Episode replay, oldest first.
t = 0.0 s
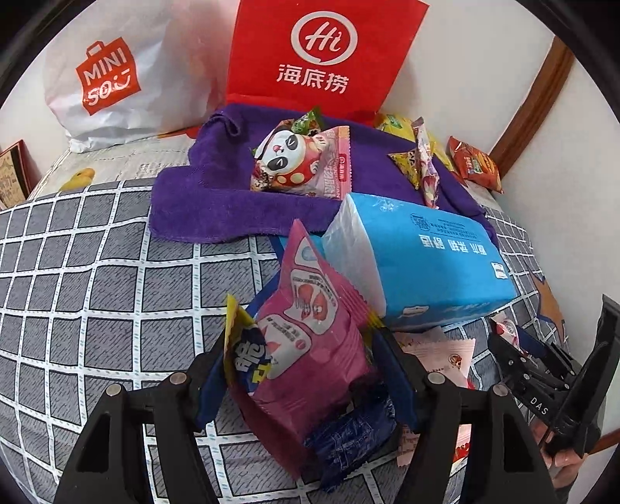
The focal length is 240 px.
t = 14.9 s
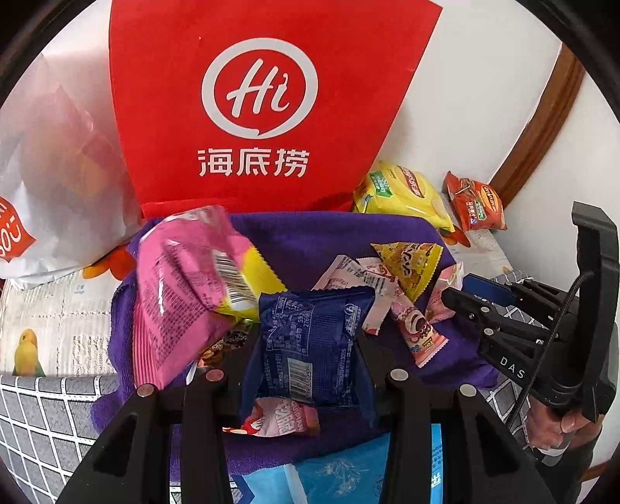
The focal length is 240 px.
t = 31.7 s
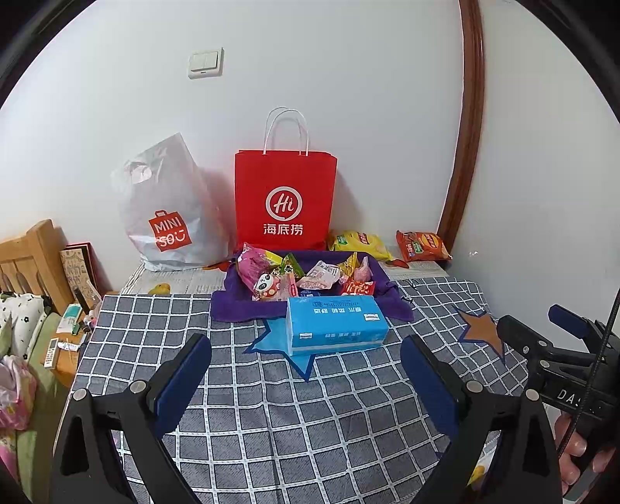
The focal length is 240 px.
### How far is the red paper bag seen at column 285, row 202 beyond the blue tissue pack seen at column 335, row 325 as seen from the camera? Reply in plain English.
In this image, the red paper bag seen at column 285, row 202 is behind the blue tissue pack seen at column 335, row 325 by roughly 18.2 centimeters.

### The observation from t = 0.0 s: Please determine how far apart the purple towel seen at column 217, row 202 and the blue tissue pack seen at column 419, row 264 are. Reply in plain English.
The estimated distance from the blue tissue pack seen at column 419, row 264 to the purple towel seen at column 217, row 202 is 13.0 centimeters.

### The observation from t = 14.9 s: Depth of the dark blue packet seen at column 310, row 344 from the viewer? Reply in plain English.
The dark blue packet seen at column 310, row 344 is at a depth of 10.0 centimeters.

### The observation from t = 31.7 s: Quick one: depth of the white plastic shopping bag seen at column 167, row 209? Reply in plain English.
The distance between the lens and the white plastic shopping bag seen at column 167, row 209 is 43.8 centimeters.

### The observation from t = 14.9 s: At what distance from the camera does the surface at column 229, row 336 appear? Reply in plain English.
The depth of the surface at column 229, row 336 is 13.6 centimeters.

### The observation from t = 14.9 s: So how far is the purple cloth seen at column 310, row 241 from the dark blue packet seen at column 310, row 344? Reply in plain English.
The dark blue packet seen at column 310, row 344 lies at a distance from the purple cloth seen at column 310, row 241 of about 15.9 centimeters.

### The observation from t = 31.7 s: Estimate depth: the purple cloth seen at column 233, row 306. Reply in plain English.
In camera coordinates, the purple cloth seen at column 233, row 306 has a depth of 39.8 centimeters.

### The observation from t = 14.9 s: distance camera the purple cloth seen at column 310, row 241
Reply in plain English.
Measured from the camera, the purple cloth seen at column 310, row 241 is 24.7 centimeters away.

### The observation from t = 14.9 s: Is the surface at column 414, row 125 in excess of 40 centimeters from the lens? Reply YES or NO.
NO

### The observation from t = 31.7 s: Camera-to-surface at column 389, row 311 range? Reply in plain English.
From where the picture was taken, the surface at column 389, row 311 is about 44.8 centimeters away.

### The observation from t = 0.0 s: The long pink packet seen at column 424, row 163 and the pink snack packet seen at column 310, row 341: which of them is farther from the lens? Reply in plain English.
Of the long pink packet seen at column 424, row 163 and the pink snack packet seen at column 310, row 341, the more distant from the viewpoint is the long pink packet.

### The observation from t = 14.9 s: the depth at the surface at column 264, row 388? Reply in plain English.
The distance from the camera to the surface at column 264, row 388 is 10.2 centimeters.

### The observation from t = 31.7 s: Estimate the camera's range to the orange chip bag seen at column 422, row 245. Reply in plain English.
The distance from the camera to the orange chip bag seen at column 422, row 245 is 69.1 centimeters.

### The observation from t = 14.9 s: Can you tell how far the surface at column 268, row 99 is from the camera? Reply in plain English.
The depth of the surface at column 268, row 99 is 13.8 centimeters.

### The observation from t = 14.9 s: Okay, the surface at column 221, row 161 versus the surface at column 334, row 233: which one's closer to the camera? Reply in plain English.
Of the surface at column 221, row 161 and the surface at column 334, row 233, the one in front from the camera's view is the surface at column 221, row 161.

